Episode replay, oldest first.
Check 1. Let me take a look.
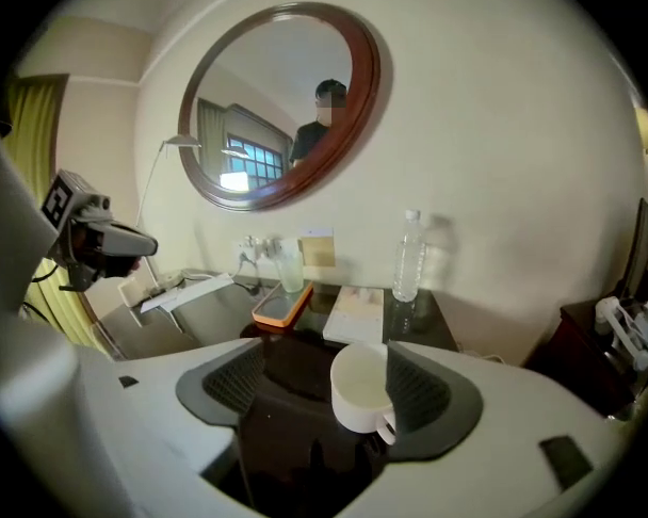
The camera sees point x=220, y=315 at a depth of 37.8 centimetres.
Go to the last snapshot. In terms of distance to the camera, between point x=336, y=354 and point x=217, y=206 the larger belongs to point x=217, y=206.
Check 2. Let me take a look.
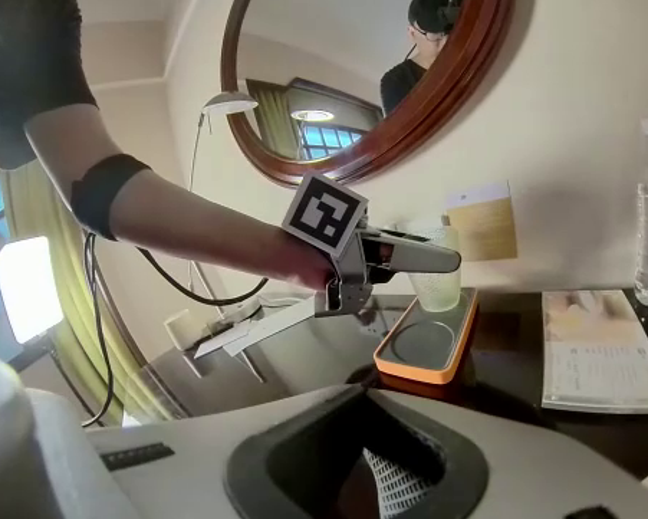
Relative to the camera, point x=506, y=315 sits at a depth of 22.3 centimetres.
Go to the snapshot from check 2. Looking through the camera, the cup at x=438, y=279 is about 25.1 centimetres away.
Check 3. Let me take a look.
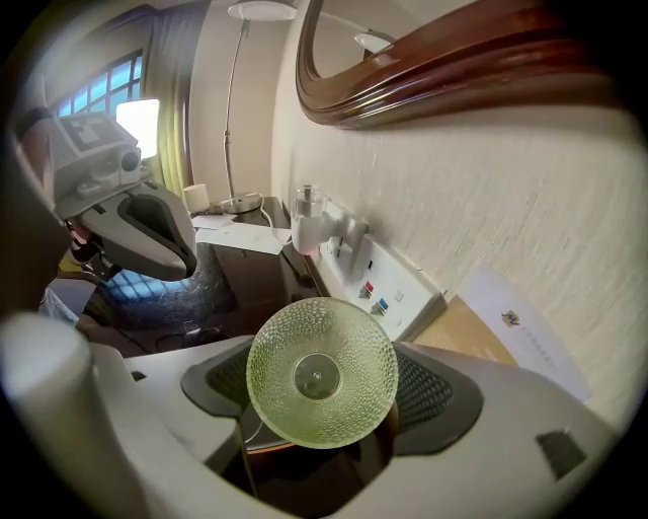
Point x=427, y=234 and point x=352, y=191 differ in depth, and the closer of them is point x=427, y=234.
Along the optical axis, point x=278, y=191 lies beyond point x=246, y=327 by 55.0 centimetres.
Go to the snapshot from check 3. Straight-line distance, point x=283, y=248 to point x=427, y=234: 30.6 centimetres.
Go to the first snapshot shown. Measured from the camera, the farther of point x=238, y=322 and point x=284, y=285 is point x=284, y=285.
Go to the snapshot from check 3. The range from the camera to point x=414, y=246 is 10.2 centimetres.
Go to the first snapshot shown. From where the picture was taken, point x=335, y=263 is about 47.9 centimetres away.
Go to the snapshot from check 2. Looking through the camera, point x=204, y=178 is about 98.4 centimetres away.
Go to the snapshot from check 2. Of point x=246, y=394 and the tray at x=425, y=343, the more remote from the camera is point x=246, y=394.
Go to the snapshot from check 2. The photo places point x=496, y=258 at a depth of 27.3 centimetres.
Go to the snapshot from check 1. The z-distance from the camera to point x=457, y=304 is 40.5 centimetres.
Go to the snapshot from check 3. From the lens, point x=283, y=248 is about 34.6 centimetres away.
